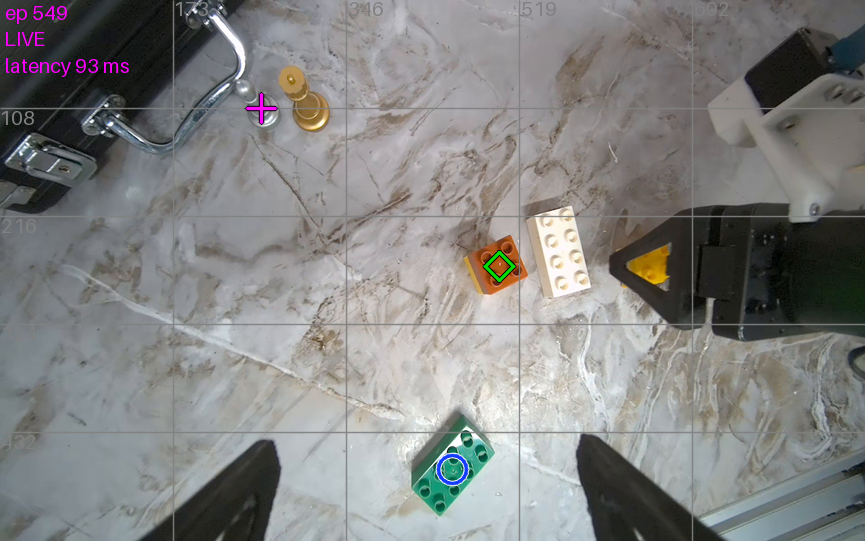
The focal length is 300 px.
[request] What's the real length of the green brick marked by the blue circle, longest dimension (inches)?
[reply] Around 2.6 inches
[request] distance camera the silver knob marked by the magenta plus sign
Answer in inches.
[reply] Around 9.4 inches
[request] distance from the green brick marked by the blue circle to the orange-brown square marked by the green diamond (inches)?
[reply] Around 6.0 inches
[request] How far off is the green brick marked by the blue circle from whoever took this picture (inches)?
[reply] Around 9.4 inches
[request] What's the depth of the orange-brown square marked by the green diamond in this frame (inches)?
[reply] Around 8.7 inches
